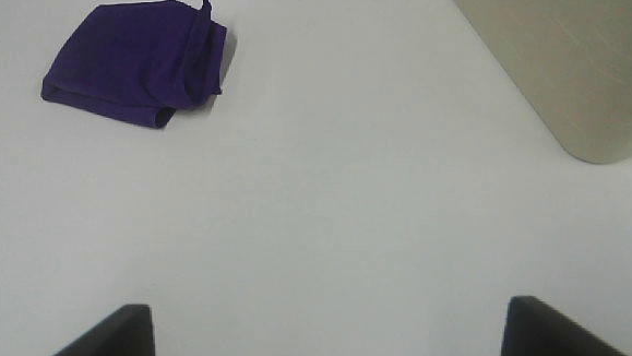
the whole towel seen at (136, 62) width: 0.18 meters
distance from camera to the whole towel seen at (136, 62): 0.56 meters
